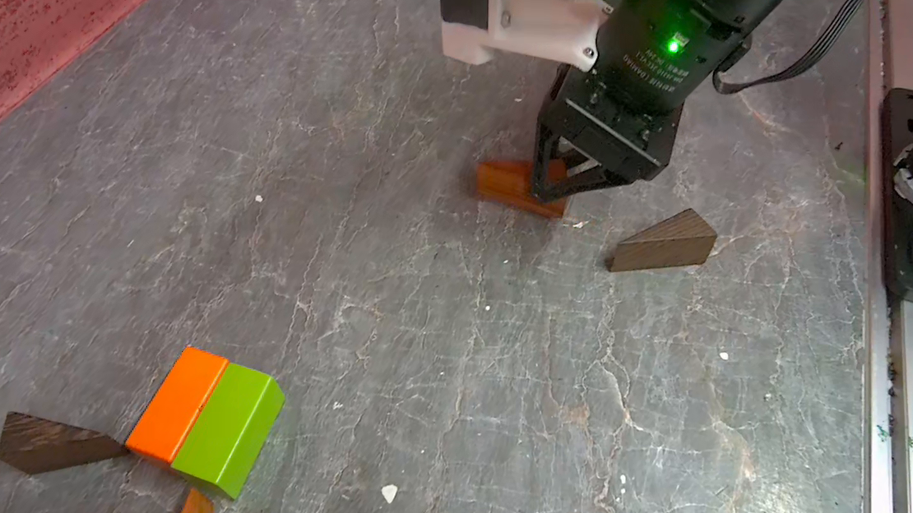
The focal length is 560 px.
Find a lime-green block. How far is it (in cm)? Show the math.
Position in the image: (217, 456)
Edges: (201, 412), (262, 443)
Span in the image = sqrt((262 - 201)^2 + (443 - 412)^2) = 68 px
Actual span ≈ 3.7 cm
Depth = focal length * actual span / span in the image = 560 * 3.7 / 68 = 30.5 cm
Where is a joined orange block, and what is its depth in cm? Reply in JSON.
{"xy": [168, 419], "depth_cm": 30.6}
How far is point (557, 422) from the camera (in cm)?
32.4
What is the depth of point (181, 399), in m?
0.312
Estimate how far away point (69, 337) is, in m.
0.375
